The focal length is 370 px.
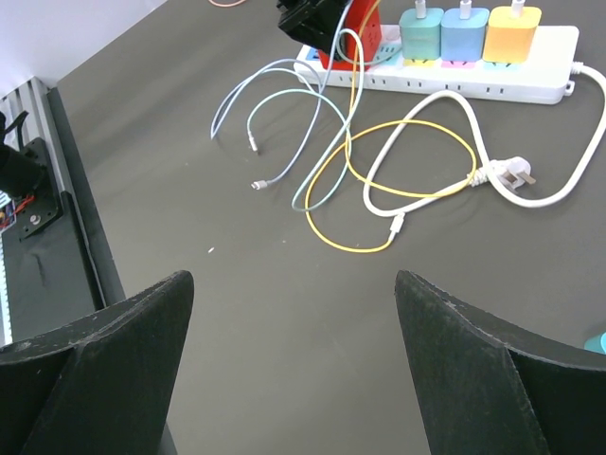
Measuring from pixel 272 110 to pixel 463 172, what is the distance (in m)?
0.255

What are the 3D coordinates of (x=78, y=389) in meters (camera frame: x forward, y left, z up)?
(0.073, 0.045, -0.031)

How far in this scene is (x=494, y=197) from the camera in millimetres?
349

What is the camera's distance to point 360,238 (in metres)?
0.375

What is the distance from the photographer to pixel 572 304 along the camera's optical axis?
0.293 metres

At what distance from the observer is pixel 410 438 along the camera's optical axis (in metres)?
0.290

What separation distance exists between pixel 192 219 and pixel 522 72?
391 millimetres

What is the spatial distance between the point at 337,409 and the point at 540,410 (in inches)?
11.15

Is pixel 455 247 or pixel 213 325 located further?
pixel 213 325

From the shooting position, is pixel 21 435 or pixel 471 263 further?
pixel 471 263

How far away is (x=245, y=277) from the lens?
0.398 metres

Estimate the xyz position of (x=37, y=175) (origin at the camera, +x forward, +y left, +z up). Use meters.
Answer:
(0.559, 0.405, 0.083)

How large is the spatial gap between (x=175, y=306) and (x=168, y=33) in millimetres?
675

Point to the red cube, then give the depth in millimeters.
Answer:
(362, 24), 387 millimeters

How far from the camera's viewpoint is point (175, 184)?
489mm

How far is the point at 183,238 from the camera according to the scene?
17.59 inches

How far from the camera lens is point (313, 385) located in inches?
12.98

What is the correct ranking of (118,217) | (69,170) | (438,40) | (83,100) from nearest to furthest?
1. (438,40)
2. (118,217)
3. (69,170)
4. (83,100)
